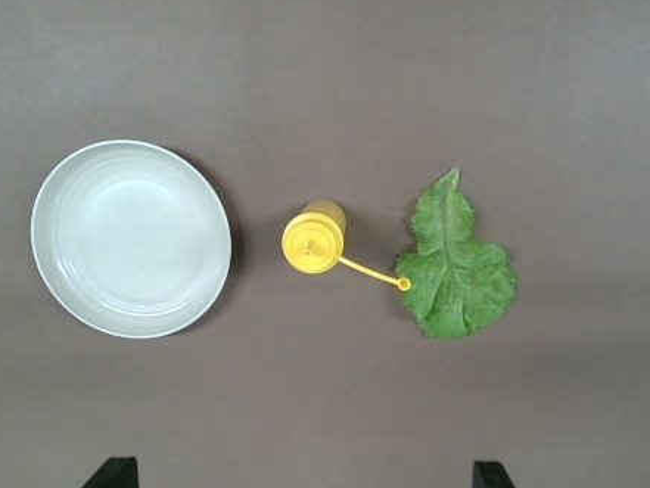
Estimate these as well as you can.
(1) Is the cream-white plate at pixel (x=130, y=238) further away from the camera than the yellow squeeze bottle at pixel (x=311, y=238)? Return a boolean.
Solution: True
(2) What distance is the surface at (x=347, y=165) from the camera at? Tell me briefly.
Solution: 56.8 centimetres from the camera.
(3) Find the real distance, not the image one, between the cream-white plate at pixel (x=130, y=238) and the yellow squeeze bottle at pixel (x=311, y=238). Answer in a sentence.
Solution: It's about 25.0 centimetres.
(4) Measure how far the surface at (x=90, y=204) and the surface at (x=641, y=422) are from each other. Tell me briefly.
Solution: About 62.6 centimetres, straight-line.
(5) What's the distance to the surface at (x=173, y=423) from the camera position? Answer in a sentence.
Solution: It's 62.6 centimetres away.
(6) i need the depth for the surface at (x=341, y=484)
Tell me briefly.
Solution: Looks like 62.8 centimetres.
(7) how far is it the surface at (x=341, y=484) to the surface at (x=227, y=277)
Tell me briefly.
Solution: Estimated: 26.5 centimetres.
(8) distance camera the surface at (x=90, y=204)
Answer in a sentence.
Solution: It's about 58.2 centimetres away.
